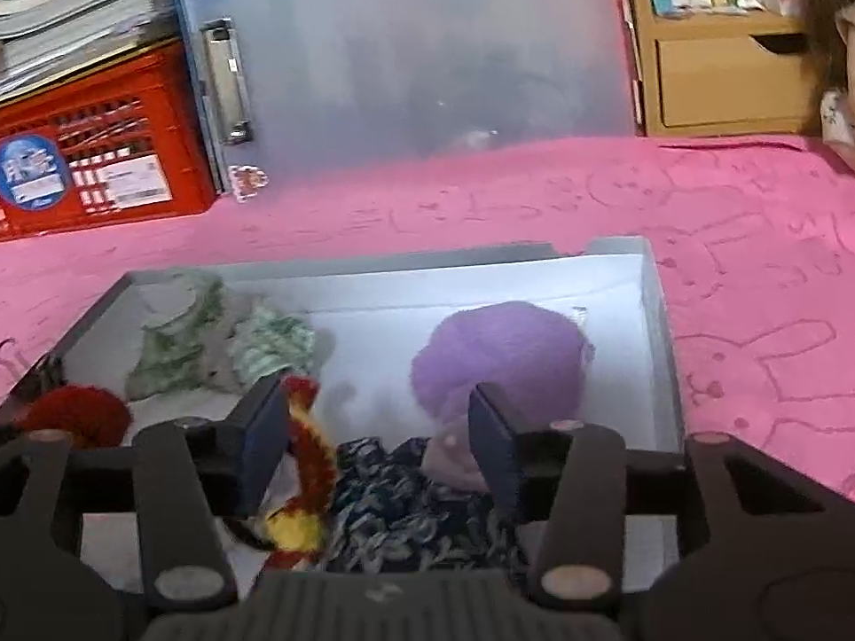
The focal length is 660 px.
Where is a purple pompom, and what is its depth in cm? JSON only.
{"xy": [523, 348], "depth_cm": 24.7}
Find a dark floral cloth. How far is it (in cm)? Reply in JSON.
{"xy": [390, 520], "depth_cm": 19.0}
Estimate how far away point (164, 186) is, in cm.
55.6
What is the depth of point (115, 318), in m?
0.365
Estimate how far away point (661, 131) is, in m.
0.487
